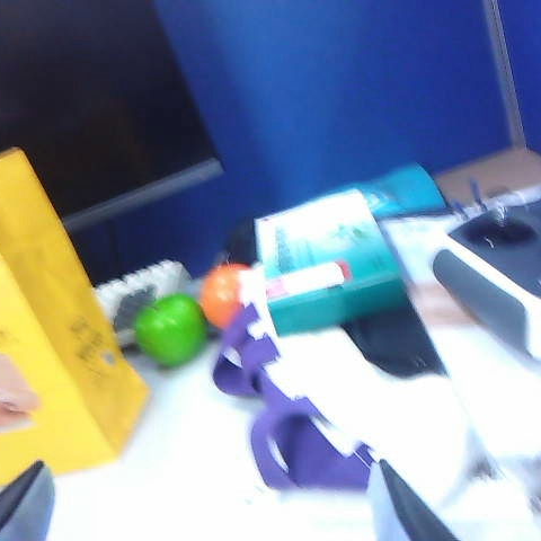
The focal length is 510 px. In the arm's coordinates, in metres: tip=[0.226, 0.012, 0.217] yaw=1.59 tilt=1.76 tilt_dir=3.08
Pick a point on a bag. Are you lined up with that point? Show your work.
Bag: pixel (7, 327)
Where the gripper would land if it went straight down: below the image
Error right in the image ≈ -0.230 m
Error up in the image ≈ 0.292 m
Image right, in the arm's axes = (cos(yaw), sin(yaw)) = (cos(1.59), sin(1.59)) = (-0.019, 1.000)
Image up, in the arm's axes = (-sin(yaw), cos(yaw)) = (-1.000, -0.019)
Move = error right × image right + error up × image up = -0.230 × (-0.019, 1.000) + 0.292 × (-1.000, -0.019) = (-0.288, -0.236) m
Goal = tip + move = (0.226, 0.012) + (-0.288, -0.236) = (-0.062, -0.224) m
Length of the move = √((-0.288)² + (-0.236)²) = 0.372 m
Lined up (within 0.02 m)? 0.372 ≥ 0.02, so no
